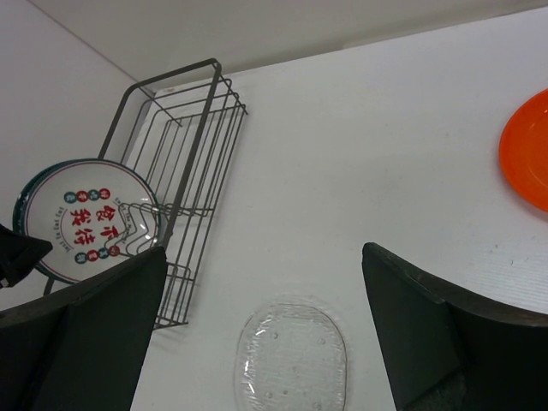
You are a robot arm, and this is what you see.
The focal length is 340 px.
From the look of it, the orange plate @ 530,155 is 32.4cm from the camera.
From the look of it, the point at 110,96 is 77.0cm from the camera.
From the look of it, the point at 75,225 is 51.3cm from the camera.
From the look of it, the point at 282,64 is 58.2cm from the camera.
From the look of it, the point at 166,149 is 68.1cm from the camera.
From the look of it, the point at 399,55 is 46.0cm from the camera.
The range offset of the point at 240,210 beyond the point at 462,96 is 12.4cm.
